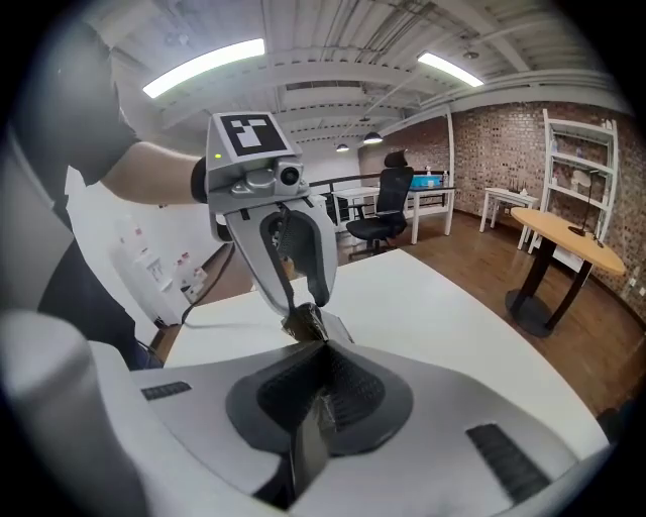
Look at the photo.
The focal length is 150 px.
Compute the norm of the vector from pixel (264, 255) to the bag at (307, 325).
roughly 6.2 centimeters

Compute the norm of the vector from pixel (388, 143) to pixel (457, 235).
roughly 460.1 centimeters

Compute the norm of the vector from pixel (197, 188) to pixel (435, 141).
roughly 501.9 centimeters

Compute the norm of the vector from pixel (430, 341) to pixel (243, 289).
roughly 202.4 centimeters

